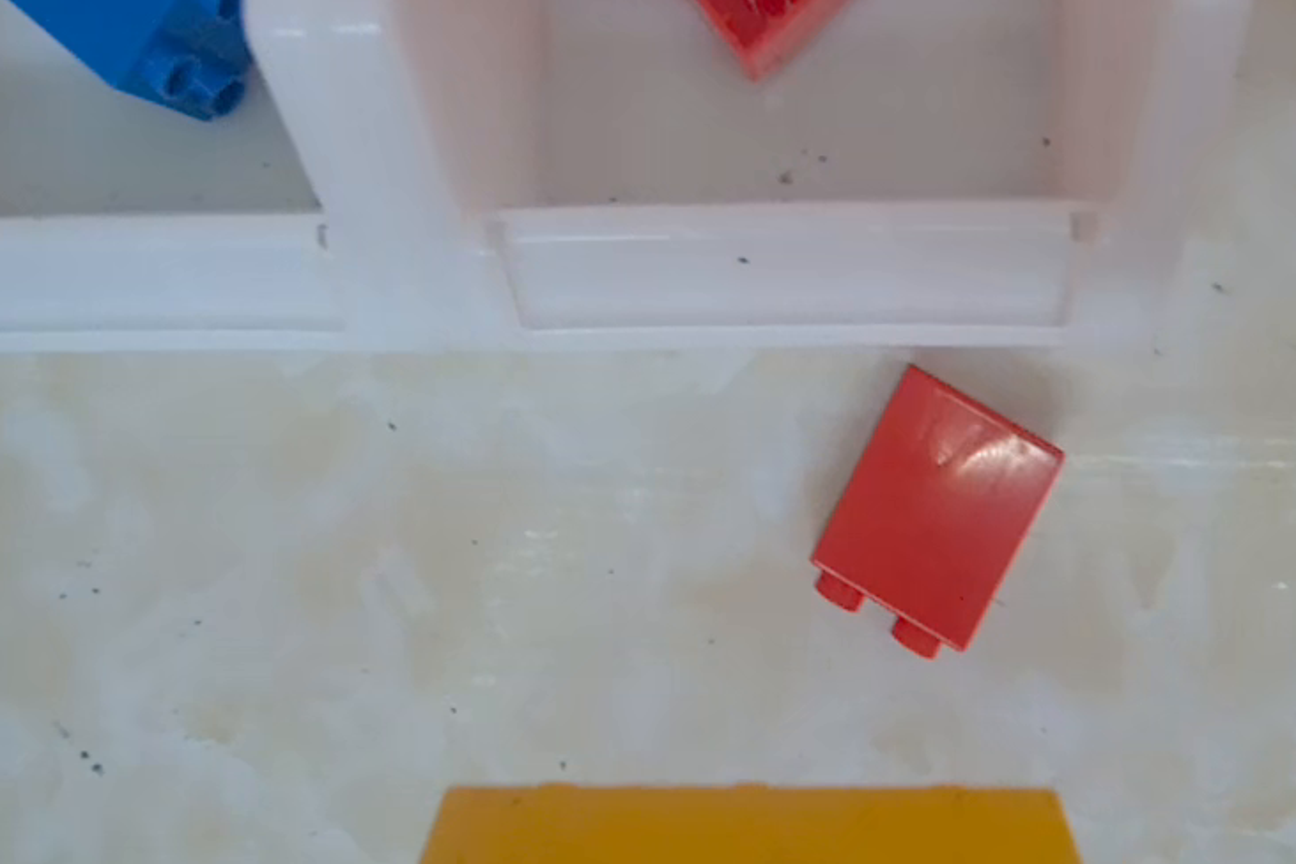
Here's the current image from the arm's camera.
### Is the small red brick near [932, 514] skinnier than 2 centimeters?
nope

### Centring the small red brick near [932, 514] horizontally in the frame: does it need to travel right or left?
left

